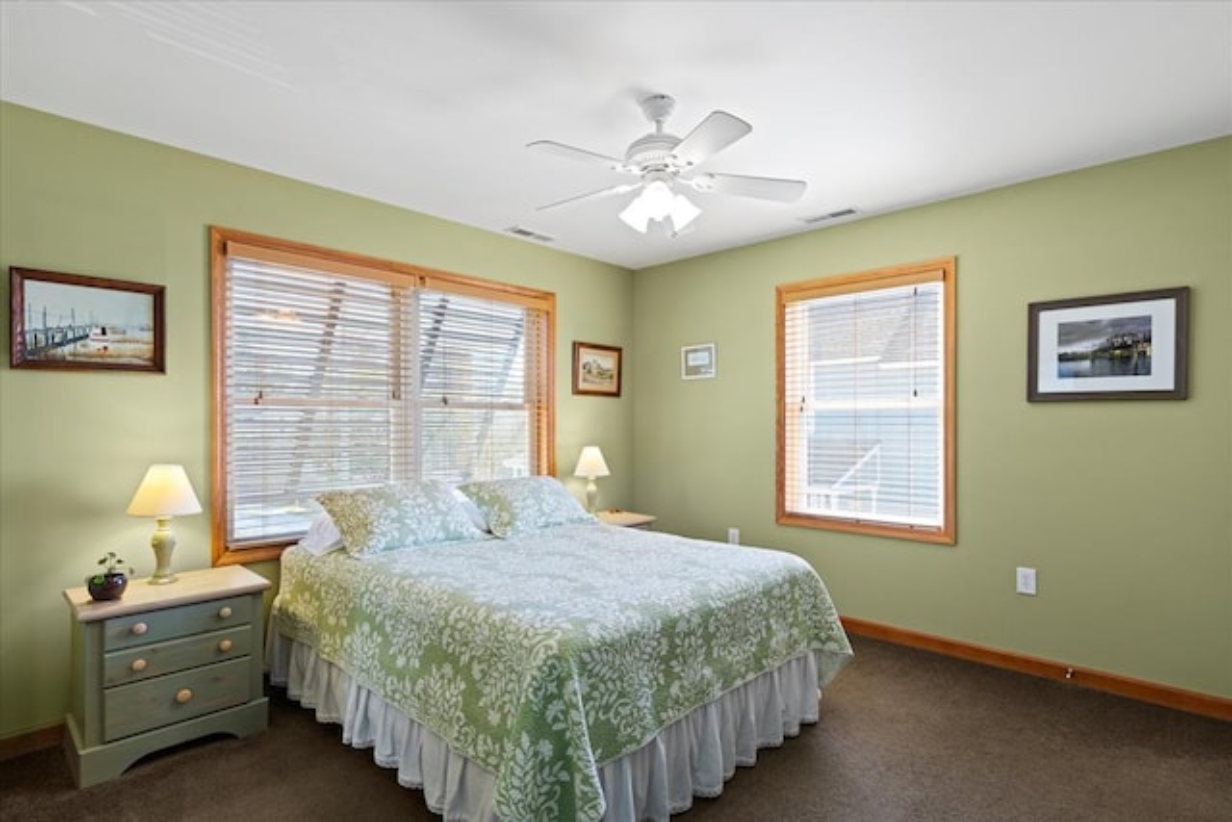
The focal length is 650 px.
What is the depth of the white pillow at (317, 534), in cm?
311.1
